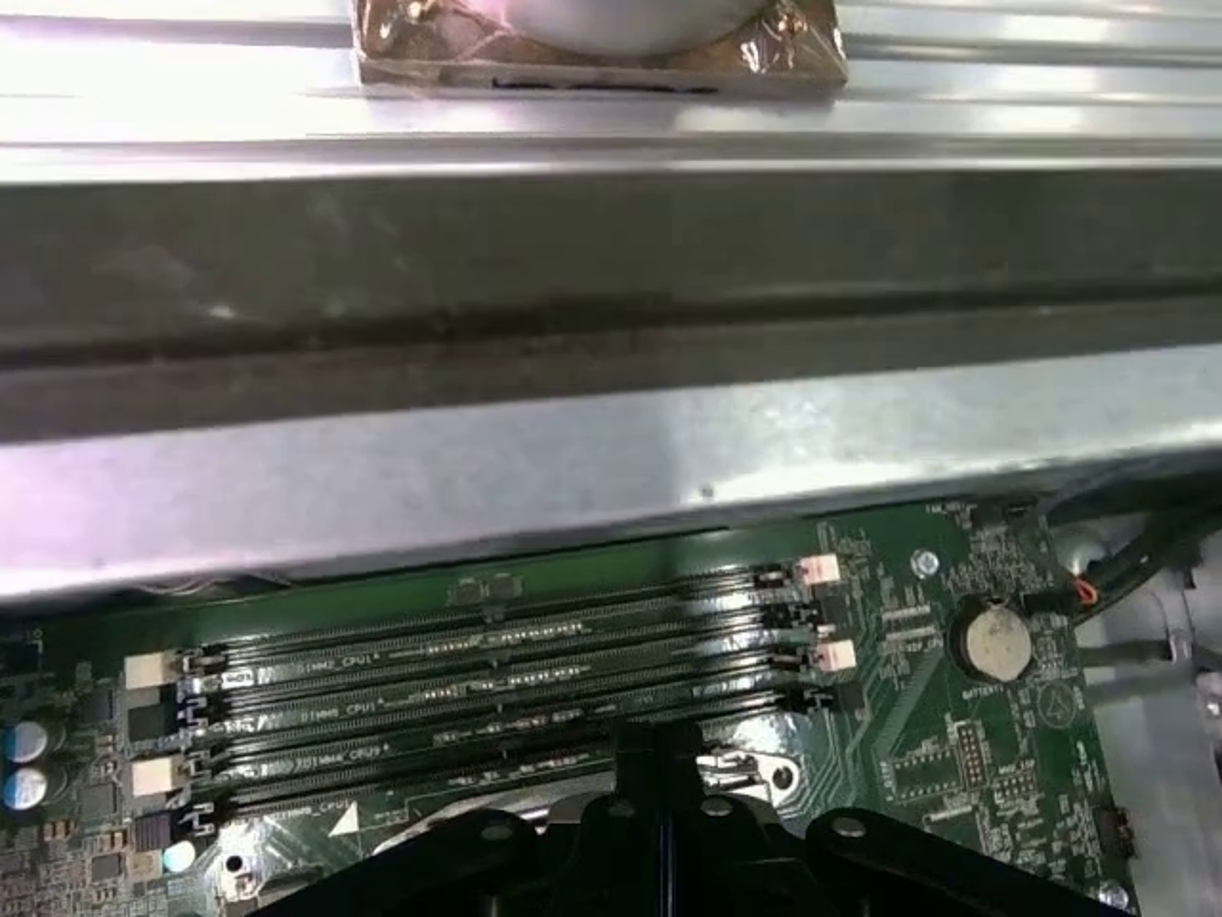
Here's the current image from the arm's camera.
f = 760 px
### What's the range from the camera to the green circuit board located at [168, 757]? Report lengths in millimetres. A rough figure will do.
It's about 146mm away.

